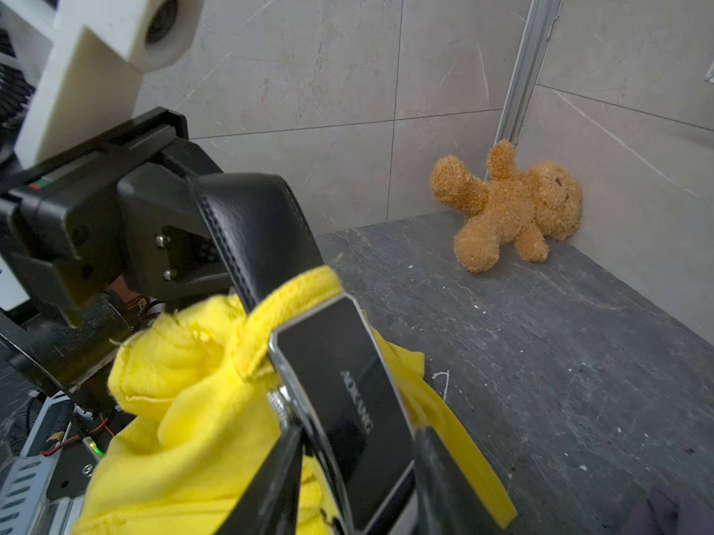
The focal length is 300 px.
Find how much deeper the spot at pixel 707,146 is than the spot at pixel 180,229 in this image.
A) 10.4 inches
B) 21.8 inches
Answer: A
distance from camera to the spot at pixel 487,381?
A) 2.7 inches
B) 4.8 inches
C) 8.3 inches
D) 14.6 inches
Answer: D
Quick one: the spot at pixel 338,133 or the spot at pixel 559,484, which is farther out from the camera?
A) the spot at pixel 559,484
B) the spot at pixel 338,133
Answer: B
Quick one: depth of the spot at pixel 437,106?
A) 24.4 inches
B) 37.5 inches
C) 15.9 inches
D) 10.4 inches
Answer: A
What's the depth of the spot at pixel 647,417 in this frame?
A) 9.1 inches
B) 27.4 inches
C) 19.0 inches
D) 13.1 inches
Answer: D
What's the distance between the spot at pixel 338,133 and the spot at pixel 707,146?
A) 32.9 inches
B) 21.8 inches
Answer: B
